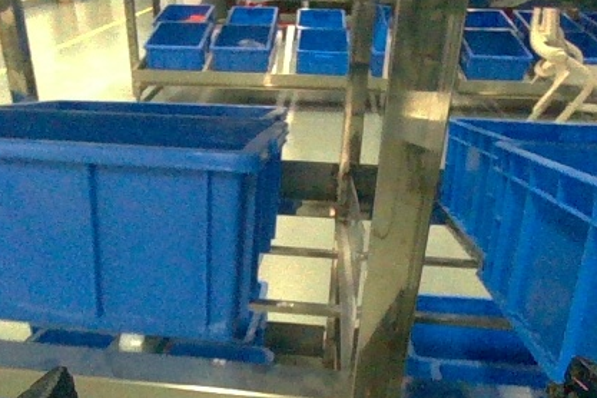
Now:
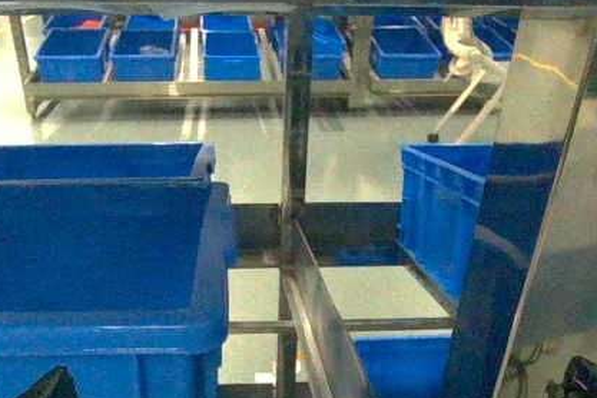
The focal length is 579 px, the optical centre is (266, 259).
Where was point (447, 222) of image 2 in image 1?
[473, 177]
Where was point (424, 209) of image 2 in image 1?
[460, 172]
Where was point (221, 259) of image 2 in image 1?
[266, 143]
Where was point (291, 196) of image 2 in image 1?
[348, 158]
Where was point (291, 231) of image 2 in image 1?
[346, 186]
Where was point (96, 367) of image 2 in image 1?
[183, 183]
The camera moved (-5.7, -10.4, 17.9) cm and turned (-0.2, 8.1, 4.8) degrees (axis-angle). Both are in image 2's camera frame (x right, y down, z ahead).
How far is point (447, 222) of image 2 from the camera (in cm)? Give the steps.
Match in image 1: (473, 177)
Lens distortion: small
Corrected for the turn = (473, 177) rotated by (0.2, -8.1, -4.8) degrees = (377, 165)
Shift in x = 377 - 447 = -70 px
Pixels from centre = 377 - 266 = 111 px
Depth = (focal length × move right - pixels from centre × move ahead) / shift = (579 × (-5.7) - 111 × 17.9) / (-70) = (-3300.3 - 1986.9) / (-70) = -5287.2 / (-70) = 75.5 cm
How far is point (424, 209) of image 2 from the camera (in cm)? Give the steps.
Match in image 1: (460, 172)
Lens distortion: small
Corrected for the turn = (460, 172) rotated by (0.2, -8.1, -4.8) degrees = (365, 161)
Shift in x = 365 - 424 = -59 px
Pixels from centre = 365 - 266 = 99 px
Depth = (focal length × move right - pixels from centre × move ahead) / shift = (579 × (-5.7) - 99 × 17.9) / (-59) = (-3300.3 - 1772.1) / (-59) = -5072.4 / (-59) = 86.0 cm
